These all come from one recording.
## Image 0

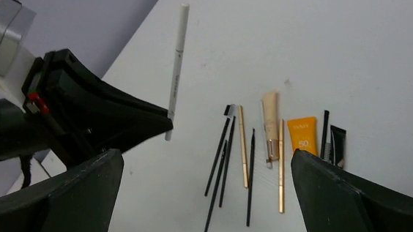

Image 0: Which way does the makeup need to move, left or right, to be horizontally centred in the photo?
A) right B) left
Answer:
B
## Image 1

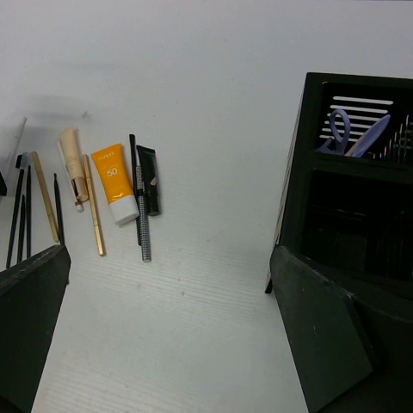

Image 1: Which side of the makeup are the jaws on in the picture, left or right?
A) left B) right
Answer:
B
